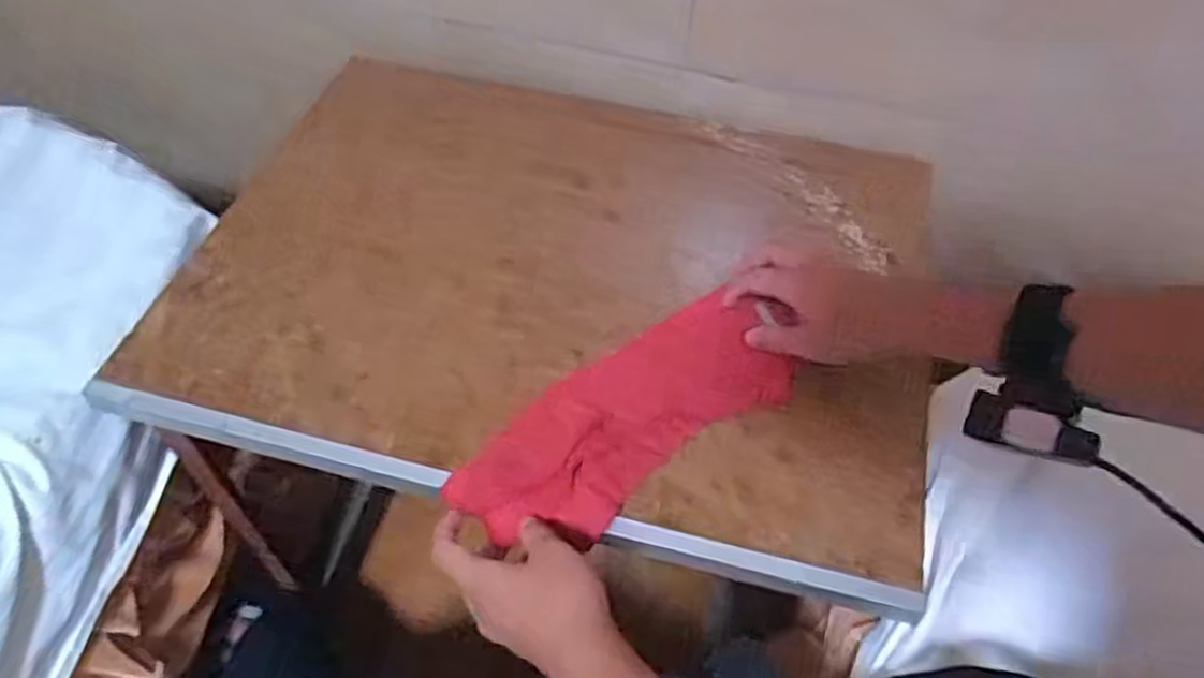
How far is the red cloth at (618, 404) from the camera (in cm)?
58.2
